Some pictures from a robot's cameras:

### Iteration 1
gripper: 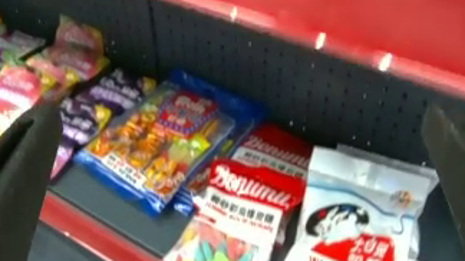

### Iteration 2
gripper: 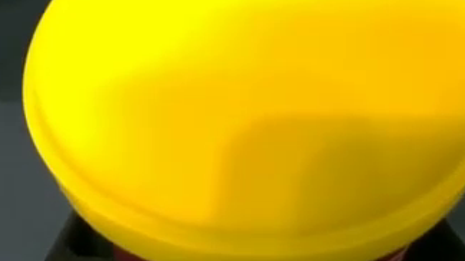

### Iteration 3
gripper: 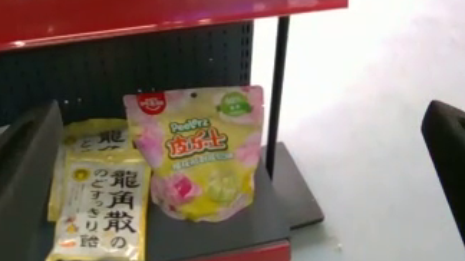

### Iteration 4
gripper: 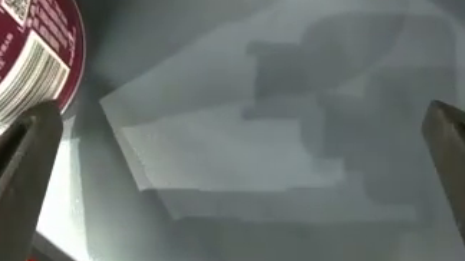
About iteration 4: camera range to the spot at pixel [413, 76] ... 15 cm
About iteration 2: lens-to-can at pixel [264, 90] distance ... 6 cm
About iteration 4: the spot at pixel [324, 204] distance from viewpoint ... 15 cm
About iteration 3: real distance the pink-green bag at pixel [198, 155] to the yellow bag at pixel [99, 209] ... 17 cm
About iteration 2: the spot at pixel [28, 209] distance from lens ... 28 cm
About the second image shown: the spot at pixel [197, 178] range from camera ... 6 cm
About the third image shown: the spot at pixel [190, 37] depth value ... 75 cm
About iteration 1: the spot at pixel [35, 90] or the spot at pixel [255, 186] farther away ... the spot at pixel [35, 90]
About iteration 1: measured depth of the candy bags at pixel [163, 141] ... 67 cm
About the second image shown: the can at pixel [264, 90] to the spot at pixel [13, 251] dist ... 25 cm
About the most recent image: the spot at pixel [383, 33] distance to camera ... 15 cm
